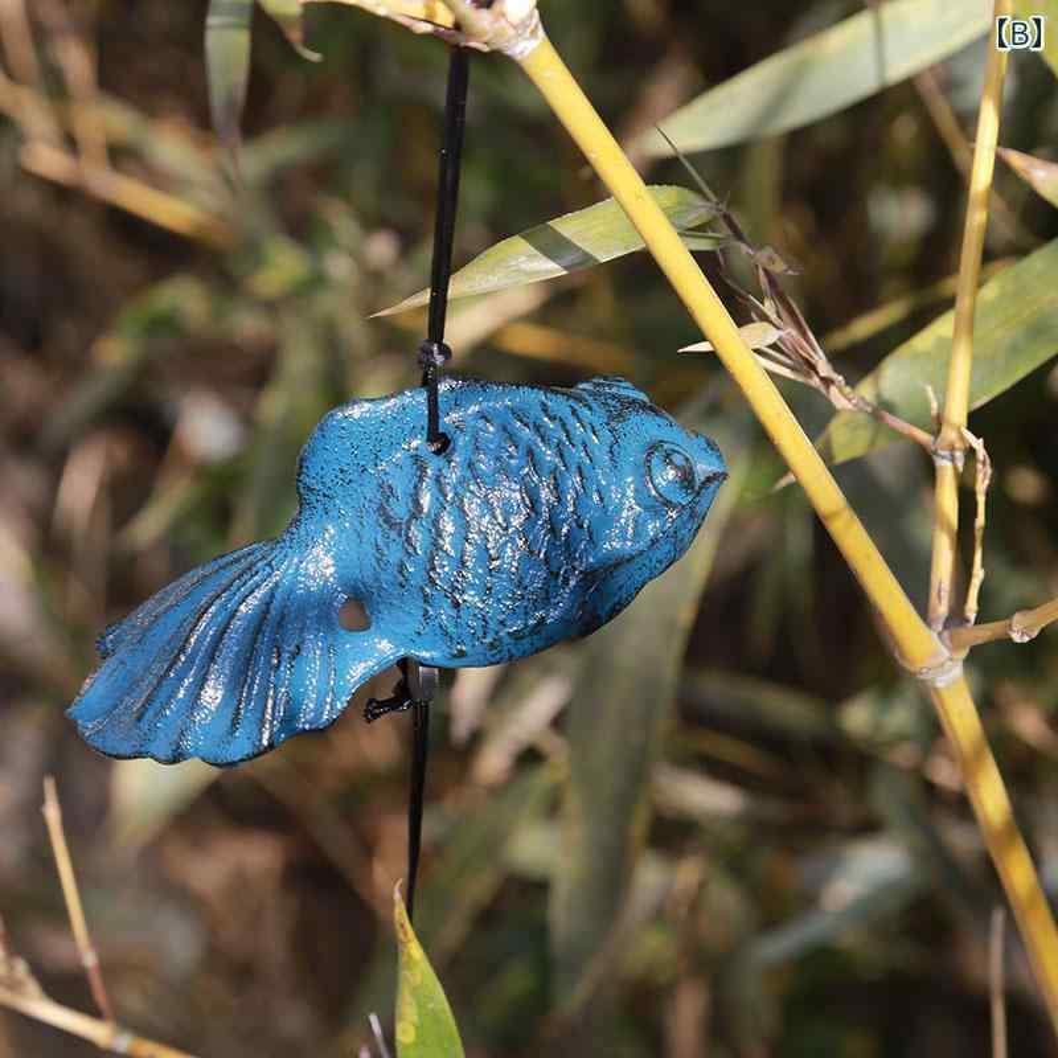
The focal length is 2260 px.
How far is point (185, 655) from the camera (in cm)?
31.5
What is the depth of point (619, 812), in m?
0.50
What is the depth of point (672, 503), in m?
0.32
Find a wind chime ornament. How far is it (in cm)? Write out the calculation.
Pixel: (407, 550)
Opposite edges: (97, 749), (652, 405)
Span in the image = sqrt((652 - 97)^2 + (749 - 405)^2) = 653 px
Real span ≈ 9.3 cm
Depth = focal length * real span / span in the image = 2260 * 9.3 / 653 = 32.2 cm
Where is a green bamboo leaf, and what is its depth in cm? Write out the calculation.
Pixel: (566, 245)
Opposite edges: (376, 314), (706, 200)
Span in the image = sqrt((706 - 376)^2 + (314 - 200)^2) = 349 px
Real span ≈ 5.3 cm
Depth = focal length * real span / span in the image = 2260 * 5.3 / 349 = 34.3 cm
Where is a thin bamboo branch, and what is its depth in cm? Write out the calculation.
Pixel: (74, 899)
Opposite edges: (45, 778), (111, 1024)
Span in the image = sqrt((111 - 45)^2 + (1024 - 778)^2) = 255 px
Real span ≈ 4.4 cm
Depth = focal length * real span / span in the image = 2260 * 4.4 / 255 = 39.0 cm
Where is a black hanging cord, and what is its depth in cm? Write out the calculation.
Pixel: (435, 431)
Opposite edges: (409, 914), (455, 48)
Span in the image = sqrt((455 - 409)^2 + (914 - 48)^2) = 867 px
Real span ≈ 11.7 cm
Depth = focal length * real span / span in the image = 2260 * 11.7 / 867 = 30.5 cm
